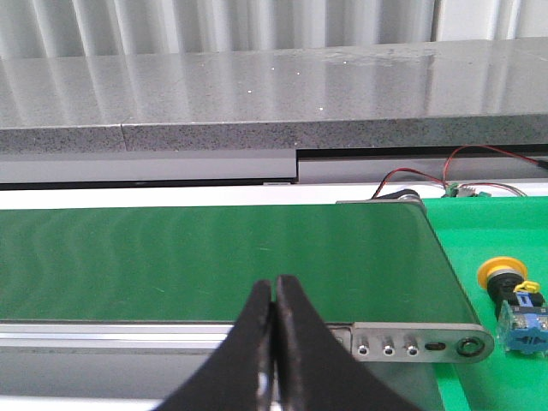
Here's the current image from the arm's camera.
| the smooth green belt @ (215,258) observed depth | 32.5 cm |
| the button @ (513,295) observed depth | 32.5 cm |
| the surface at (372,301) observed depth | 27.2 cm |
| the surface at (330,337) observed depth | 8.2 cm |
